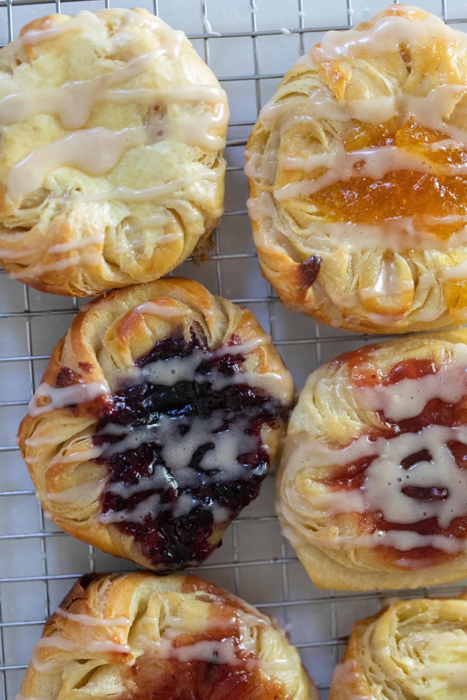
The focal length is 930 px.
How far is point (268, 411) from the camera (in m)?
0.304
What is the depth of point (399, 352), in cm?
30.6
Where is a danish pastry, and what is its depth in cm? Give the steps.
Location: (157, 422)
Endpoints: (100, 548), (211, 296)
Size in the image = √((211 - 100)² + (548 - 296)²) = 275 px
Actual size ≈ 9.0 cm
Distance = focal length × actual size / size in the image = 930 × 9.0 / 275 = 30.4 cm
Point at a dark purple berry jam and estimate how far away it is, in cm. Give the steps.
Location: (194, 482)
Endpoints: (154, 566), (213, 354)
Size in the image = √((213 - 154)² + (566 - 354)²) = 220 px
Actual size ≈ 7.2 cm
Distance = focal length × actual size / size in the image = 930 × 7.2 / 220 = 30.4 cm
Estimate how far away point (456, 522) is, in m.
0.300
